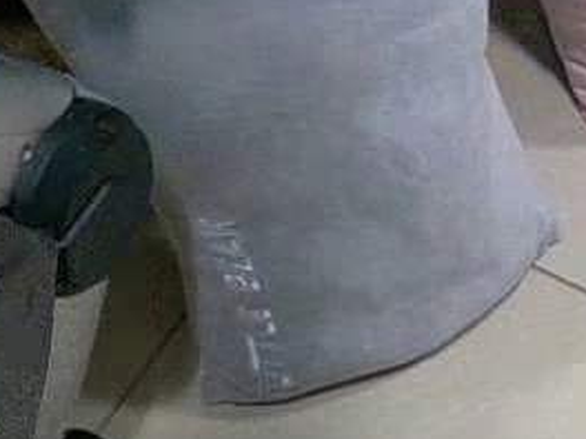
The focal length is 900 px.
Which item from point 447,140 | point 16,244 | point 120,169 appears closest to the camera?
point 16,244

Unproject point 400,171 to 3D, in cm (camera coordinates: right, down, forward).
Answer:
(5.5, -2.5, 46.5)

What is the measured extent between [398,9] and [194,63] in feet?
0.312

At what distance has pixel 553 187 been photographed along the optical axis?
0.669 meters

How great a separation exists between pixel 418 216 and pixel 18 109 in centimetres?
24.0

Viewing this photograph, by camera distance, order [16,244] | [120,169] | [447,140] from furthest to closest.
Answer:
1. [447,140]
2. [120,169]
3. [16,244]

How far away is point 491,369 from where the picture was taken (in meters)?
0.621

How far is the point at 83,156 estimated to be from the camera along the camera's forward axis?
0.348 metres

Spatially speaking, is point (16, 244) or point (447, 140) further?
point (447, 140)

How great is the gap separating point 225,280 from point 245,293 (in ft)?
0.052

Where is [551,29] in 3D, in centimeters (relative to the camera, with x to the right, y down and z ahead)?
(20.7, -15.3, 71.9)

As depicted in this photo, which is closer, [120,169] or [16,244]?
[16,244]

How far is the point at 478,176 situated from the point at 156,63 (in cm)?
19.9

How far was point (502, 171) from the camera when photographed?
523 mm

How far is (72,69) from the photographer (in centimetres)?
41.1

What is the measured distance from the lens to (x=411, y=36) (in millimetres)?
416

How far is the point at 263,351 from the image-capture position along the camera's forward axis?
579 millimetres

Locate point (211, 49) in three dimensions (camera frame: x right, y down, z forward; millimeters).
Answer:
(-36, -75, 394)

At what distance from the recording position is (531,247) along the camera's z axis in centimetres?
59.7

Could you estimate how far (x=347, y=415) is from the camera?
0.615 m

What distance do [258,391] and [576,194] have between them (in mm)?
273

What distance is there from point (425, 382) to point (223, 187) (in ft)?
0.800
